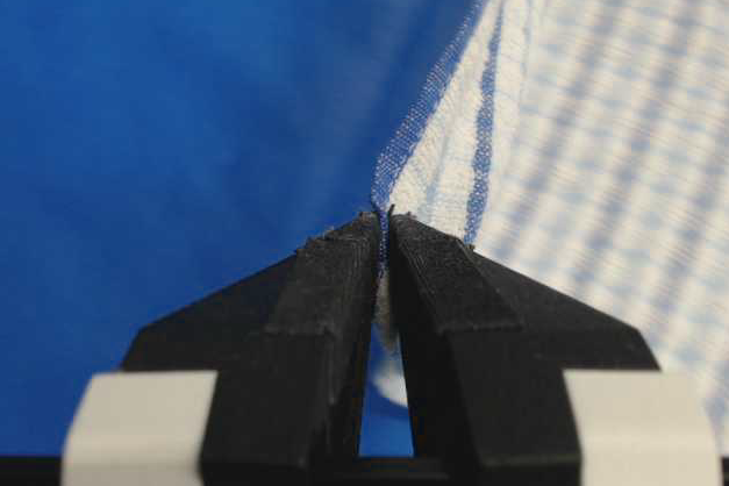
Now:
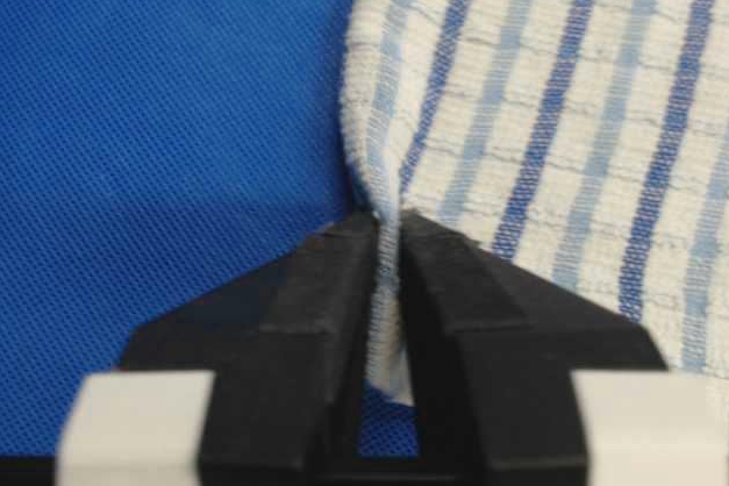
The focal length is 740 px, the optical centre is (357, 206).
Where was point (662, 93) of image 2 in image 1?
out of view
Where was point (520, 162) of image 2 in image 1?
[674, 350]
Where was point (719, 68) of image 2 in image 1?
out of view
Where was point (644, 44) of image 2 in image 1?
out of view
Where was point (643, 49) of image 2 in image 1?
out of view
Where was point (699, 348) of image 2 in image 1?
out of view
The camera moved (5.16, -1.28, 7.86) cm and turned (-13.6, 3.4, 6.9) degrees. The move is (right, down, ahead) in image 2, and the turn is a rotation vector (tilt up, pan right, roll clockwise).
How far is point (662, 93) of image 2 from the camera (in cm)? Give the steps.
Match in image 1: out of view, so can't triangulate
Estimated depth: about 17.8 cm
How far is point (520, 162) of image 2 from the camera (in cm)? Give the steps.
Match in image 1: (674, 350)
Lens distortion: small
Corrected for the turn = (674, 350) rotated by (13.6, -3.4, -6.9) degrees = (624, 137)
Parallax in x = 624 - 520 = 104 px
Pixels from centre = 624 - 357 = 267 px
Depth = (focal length * move right - pixels from centre * move ahead) / parallax = (740 * 5.16 - 267 * 7.86) / 104 = (3818.4 - 2098.62) / 104 = 1719.78 / 104 = 16.5 cm
